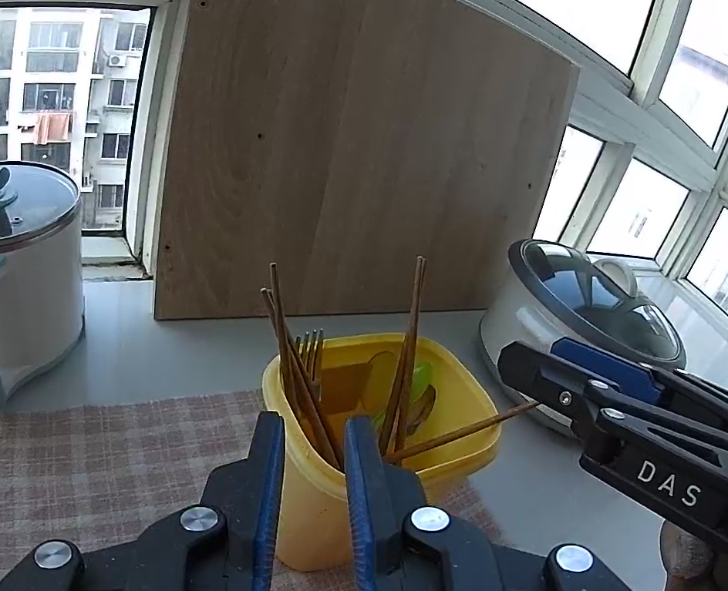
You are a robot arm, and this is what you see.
Q1. I'd like the distance from the camera to the spot at pixel x=187, y=48. In millimeters, please. Digits only.
A1. 363

Q2. what is distance of the spot at pixel x=520, y=461 to the camera
In millimeters, please. Digits only.
A2. 475

Q3. Give the depth of the spot at pixel x=222, y=152 relative to the camera. In millimeters, please. Digits only.
A3. 426

Q4. Is the separation between the spot at pixel x=136, y=533 and the camera under 100 mm? True or false?
A4. false

Q5. Identify whichever of the spot at pixel x=318, y=411 and the spot at pixel x=94, y=25 lies farther from the camera.
A5. spot at pixel x=94, y=25

Q6. What's the spatial distance between the spot at pixel x=318, y=411 and the spot at pixel x=520, y=461? In millimeters, please. Digits only.
A6. 290

